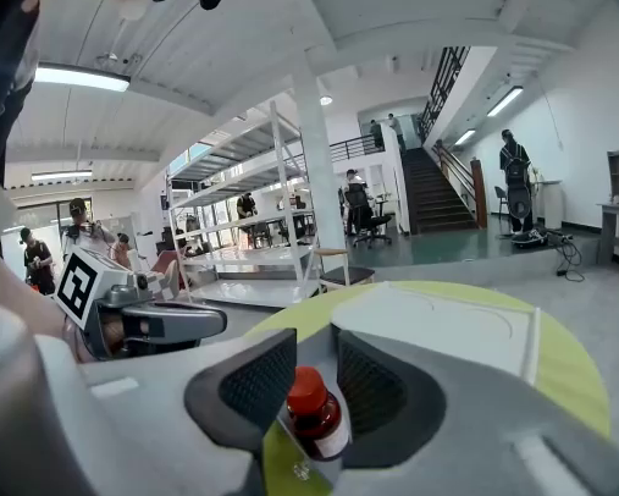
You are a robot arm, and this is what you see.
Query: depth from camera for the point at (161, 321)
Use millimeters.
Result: 144 millimeters
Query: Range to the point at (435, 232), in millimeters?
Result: 2880 millimeters
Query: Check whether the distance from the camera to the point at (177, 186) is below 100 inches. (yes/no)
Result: no
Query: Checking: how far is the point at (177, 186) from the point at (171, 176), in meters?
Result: 3.983 meters
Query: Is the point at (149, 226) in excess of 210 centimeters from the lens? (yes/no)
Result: yes
